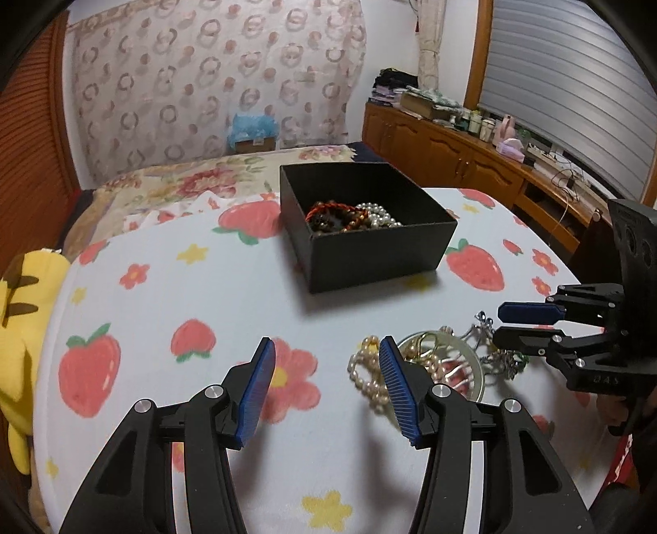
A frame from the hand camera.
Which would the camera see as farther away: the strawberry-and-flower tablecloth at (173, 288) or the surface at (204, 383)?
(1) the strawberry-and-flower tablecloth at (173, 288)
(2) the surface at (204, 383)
1
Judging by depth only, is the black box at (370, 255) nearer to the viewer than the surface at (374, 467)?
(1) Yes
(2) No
2
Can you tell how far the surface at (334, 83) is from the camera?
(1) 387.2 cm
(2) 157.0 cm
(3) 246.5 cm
2
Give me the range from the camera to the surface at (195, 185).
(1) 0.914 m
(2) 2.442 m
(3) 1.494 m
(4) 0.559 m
1
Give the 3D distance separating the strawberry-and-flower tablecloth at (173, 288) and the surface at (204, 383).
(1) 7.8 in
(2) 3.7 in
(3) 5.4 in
2
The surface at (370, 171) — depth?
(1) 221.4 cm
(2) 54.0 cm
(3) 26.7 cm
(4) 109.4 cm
3
